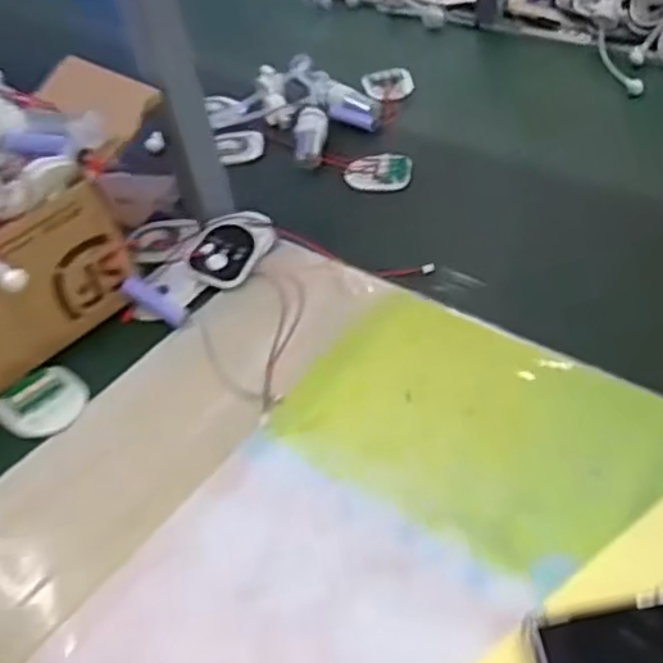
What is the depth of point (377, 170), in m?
0.698
